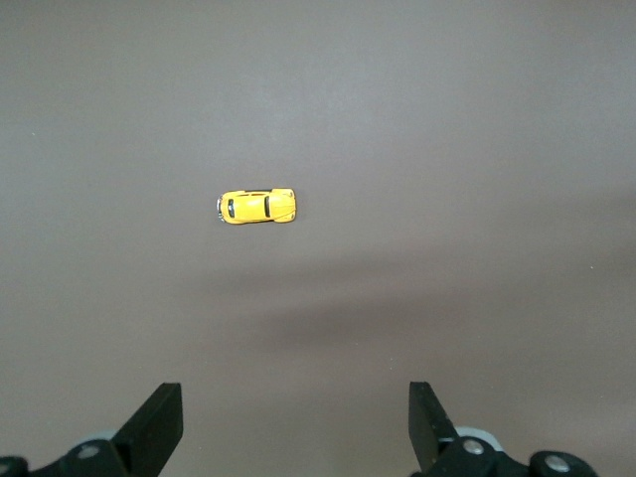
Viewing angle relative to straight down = 9°
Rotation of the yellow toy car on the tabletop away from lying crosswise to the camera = 1°
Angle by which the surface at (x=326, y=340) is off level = 0°
